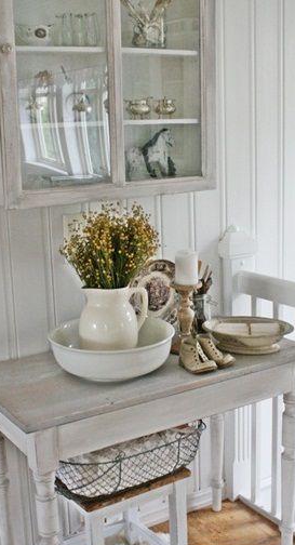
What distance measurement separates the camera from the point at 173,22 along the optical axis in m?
2.23

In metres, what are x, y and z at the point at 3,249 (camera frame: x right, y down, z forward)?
(-0.42, -0.07, 2.20)

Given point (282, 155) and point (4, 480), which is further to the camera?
point (282, 155)

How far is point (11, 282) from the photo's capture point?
223 centimetres

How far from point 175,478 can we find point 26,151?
39.2 inches

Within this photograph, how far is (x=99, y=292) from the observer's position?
6.62 feet

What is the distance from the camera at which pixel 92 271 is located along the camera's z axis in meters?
2.04

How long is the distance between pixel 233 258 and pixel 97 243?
2.57 feet

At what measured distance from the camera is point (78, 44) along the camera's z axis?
2.05m

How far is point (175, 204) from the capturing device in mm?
2533

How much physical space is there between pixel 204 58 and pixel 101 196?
54 cm

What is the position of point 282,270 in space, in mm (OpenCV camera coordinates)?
(508, -6, 2857)

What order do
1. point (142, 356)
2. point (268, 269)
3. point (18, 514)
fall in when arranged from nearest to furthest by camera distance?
point (142, 356), point (18, 514), point (268, 269)

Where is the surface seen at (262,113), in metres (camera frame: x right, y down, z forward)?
(0.40, -0.56, 2.66)

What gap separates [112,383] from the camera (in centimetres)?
201

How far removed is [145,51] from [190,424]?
109 centimetres

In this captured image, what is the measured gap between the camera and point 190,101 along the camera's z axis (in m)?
2.29

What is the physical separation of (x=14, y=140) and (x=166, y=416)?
2.70 feet

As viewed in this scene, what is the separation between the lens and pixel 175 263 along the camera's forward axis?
2.24 meters

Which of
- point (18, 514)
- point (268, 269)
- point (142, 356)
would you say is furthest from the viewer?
point (268, 269)

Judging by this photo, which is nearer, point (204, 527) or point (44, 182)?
point (44, 182)

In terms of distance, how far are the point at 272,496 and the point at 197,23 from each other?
62.5 inches
